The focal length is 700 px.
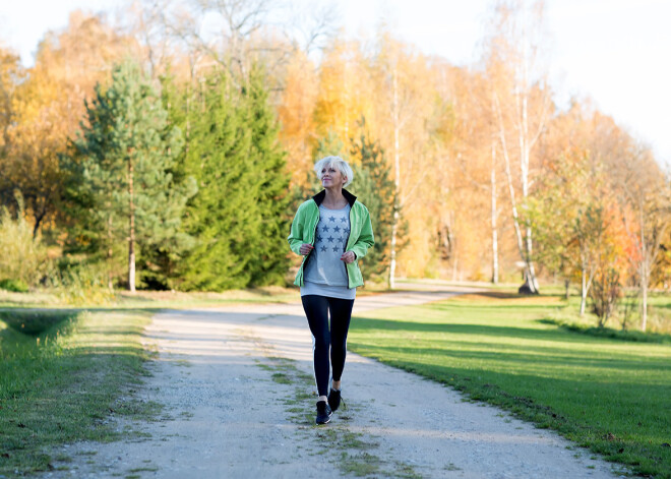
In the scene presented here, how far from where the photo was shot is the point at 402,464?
4961 mm

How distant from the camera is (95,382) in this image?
8.07m

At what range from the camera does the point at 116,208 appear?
28.5 meters

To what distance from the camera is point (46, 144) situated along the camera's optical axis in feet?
119

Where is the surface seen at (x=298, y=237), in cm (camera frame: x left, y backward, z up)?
(35, -664, 2)

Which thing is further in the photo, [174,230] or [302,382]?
[174,230]

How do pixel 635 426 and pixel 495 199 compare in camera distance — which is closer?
pixel 635 426

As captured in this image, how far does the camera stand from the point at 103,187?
92.6 feet

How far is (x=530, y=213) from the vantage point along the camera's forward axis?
38031 millimetres

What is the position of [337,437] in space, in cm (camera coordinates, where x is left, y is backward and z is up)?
(-1, -574, -163)

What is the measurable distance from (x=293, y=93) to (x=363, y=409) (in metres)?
42.8

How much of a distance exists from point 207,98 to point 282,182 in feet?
19.8

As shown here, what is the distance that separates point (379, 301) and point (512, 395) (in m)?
25.4

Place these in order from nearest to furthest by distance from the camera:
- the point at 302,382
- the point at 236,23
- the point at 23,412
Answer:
the point at 23,412
the point at 302,382
the point at 236,23

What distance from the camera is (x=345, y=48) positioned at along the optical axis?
47.0 metres

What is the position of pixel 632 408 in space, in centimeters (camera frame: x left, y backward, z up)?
(-344, -808, -195)

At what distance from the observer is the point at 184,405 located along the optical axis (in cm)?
714

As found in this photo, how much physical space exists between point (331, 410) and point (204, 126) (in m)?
27.3

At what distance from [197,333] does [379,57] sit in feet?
115

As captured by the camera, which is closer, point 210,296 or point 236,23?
point 210,296

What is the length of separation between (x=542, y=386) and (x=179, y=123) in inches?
984

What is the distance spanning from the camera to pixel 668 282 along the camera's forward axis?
133ft

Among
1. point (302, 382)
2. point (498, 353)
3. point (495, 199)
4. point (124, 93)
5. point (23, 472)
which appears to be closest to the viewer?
point (23, 472)
